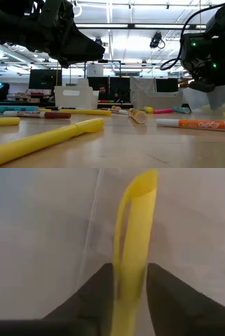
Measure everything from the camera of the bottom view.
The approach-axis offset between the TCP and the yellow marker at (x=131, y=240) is 1.4 cm.
